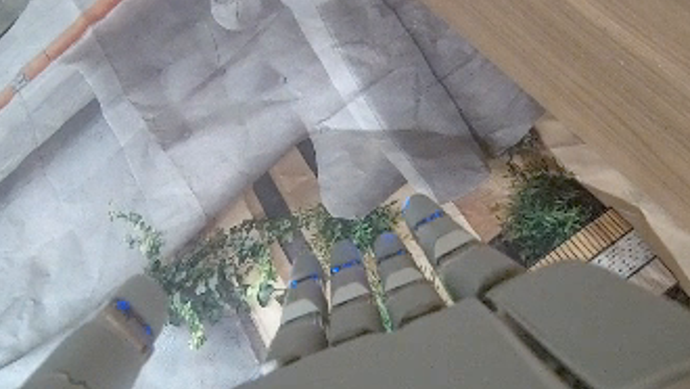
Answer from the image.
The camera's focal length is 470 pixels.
the spot at pixel (563,101) observed depth: 498mm
measured distance the spot at pixel (174,159) to the spot at pixel (9,218): 291mm
sensor-to-spot at pixel (9,218) distance: 717mm
distance from camera to the spot at pixel (40,304): 666mm
more remote of the spot at pixel (548,124) and the spot at pixel (174,159): the spot at pixel (174,159)
the spot at pixel (285,105) distance to camera: 653mm
Euclidean distance the spot at pixel (563,101) to the spot at pixel (285,105): 348mm
measured depth of the spot at pixel (57,193): 702mm
